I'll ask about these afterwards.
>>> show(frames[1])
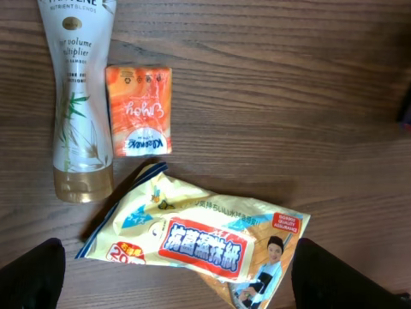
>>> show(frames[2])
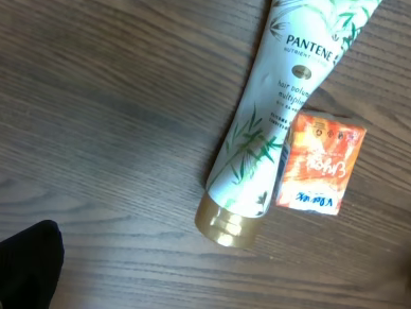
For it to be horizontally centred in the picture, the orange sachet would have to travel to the left.
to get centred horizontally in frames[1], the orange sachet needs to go right.
